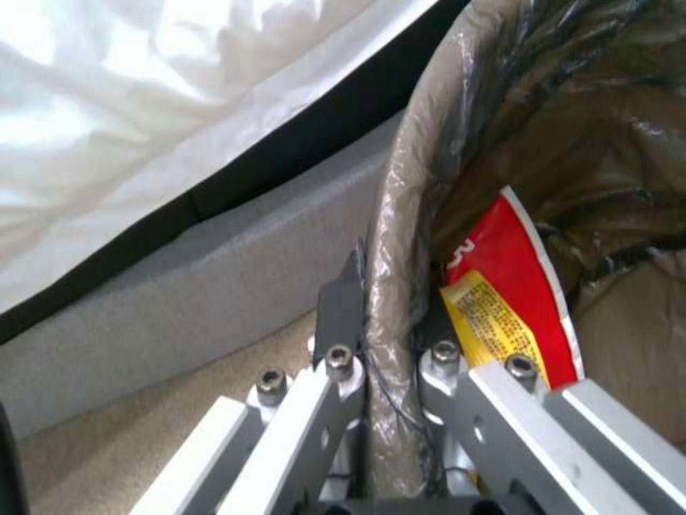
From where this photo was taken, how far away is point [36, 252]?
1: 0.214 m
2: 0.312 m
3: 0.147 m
2
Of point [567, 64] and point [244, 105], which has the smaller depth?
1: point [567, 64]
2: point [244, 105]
1
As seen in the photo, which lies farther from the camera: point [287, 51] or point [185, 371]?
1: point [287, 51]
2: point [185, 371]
2
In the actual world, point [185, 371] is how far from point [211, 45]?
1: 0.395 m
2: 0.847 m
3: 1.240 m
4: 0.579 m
1
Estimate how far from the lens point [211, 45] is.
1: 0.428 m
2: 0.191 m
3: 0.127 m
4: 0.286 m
4
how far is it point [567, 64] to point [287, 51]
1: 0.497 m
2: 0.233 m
2
